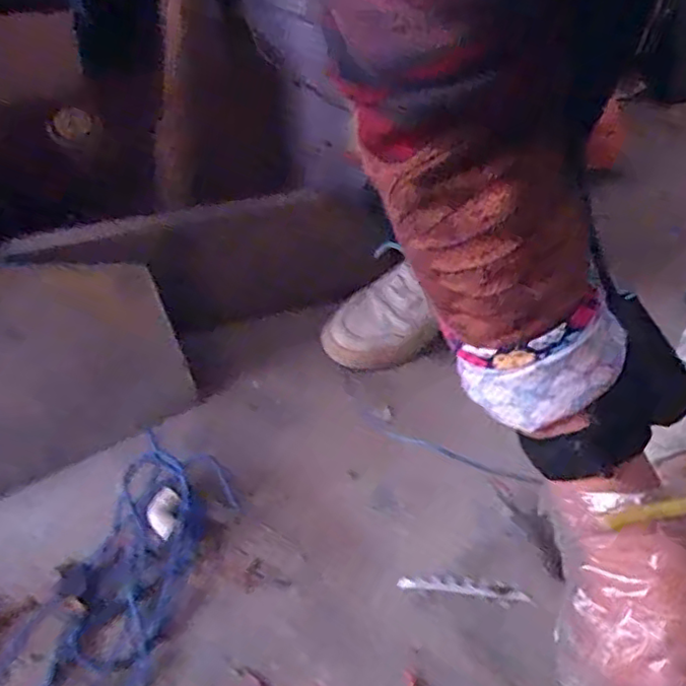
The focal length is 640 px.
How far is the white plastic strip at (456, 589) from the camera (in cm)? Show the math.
Edge pixels: (397, 580), (528, 595)
True span ≈ 10.1 cm
Span in the image = √((528 - 397)² + (595 - 580)²) = 132 px
Depth = focal length · true span / span in the image = 640 · 10.1 / 132 = 49.0 cm
